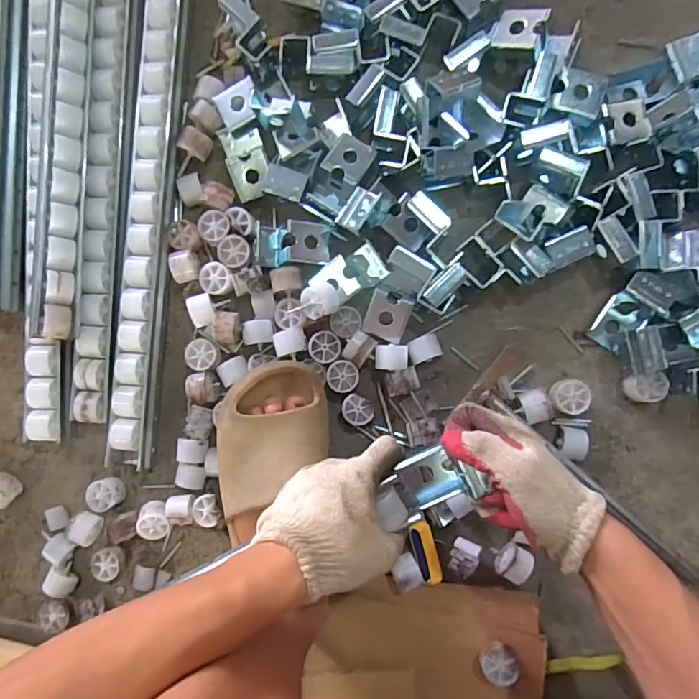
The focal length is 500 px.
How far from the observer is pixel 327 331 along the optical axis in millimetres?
542

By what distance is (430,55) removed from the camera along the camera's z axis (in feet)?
1.901

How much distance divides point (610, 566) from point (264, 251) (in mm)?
444

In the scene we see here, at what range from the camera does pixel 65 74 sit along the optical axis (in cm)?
52.6

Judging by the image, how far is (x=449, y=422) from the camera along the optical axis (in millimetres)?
414

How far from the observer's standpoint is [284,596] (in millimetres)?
313

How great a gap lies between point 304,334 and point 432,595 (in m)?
0.316

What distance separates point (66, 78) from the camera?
526 mm

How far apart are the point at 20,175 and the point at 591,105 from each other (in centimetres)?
63.6

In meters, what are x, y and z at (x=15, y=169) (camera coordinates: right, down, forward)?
(-0.387, -0.207, 0.567)

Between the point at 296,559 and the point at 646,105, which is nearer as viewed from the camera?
the point at 296,559

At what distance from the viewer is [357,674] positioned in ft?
1.665

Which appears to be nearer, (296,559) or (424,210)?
(296,559)

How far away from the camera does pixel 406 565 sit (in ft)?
1.675

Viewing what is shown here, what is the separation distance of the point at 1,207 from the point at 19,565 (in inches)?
16.45

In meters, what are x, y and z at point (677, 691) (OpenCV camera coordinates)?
(0.200, 0.210, 0.304)

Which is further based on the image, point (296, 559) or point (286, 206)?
point (286, 206)

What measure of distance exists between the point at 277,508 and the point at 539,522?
7.52 inches

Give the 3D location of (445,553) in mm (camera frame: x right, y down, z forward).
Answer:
(101, 218, 525)

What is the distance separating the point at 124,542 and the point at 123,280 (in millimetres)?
299

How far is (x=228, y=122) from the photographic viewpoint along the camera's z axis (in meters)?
0.551
